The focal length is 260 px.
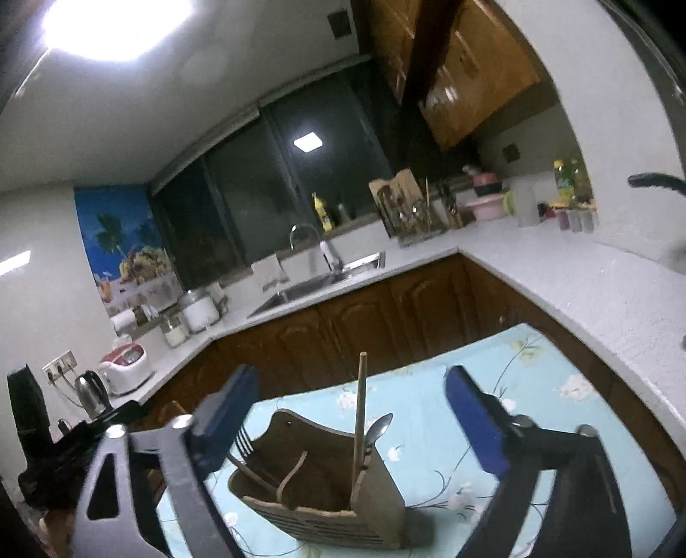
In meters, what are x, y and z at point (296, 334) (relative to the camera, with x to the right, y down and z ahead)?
(-0.272, 0.206, 1.340)

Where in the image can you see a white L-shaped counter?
(579, 292)

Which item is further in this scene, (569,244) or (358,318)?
(358,318)

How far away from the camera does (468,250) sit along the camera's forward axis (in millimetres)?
955

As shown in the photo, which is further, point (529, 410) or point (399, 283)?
point (399, 283)

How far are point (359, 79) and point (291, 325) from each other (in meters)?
1.81

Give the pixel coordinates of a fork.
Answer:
(245,442)

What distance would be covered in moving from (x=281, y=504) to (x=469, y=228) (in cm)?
145.8

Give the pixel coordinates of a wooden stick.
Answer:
(359, 412)

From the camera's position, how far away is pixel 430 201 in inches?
56.39

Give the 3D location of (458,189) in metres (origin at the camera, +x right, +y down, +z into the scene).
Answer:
(0.698, -0.665, 1.477)

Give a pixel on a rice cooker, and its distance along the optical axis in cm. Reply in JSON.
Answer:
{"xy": [127, 365], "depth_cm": 90.0}

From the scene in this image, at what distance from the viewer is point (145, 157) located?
57.33 inches

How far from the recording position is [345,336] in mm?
1304

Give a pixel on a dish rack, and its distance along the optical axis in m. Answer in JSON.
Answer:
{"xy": [407, 210], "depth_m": 1.418}

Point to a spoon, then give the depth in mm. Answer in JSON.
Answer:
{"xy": [380, 427], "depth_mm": 196}

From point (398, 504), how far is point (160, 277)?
2411 mm

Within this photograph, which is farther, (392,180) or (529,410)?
(392,180)

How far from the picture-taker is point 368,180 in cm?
171.0

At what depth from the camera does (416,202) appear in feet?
4.62

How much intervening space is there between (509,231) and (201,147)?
2.32 m

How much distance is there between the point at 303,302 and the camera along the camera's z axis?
4.161 feet

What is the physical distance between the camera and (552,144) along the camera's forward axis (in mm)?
724
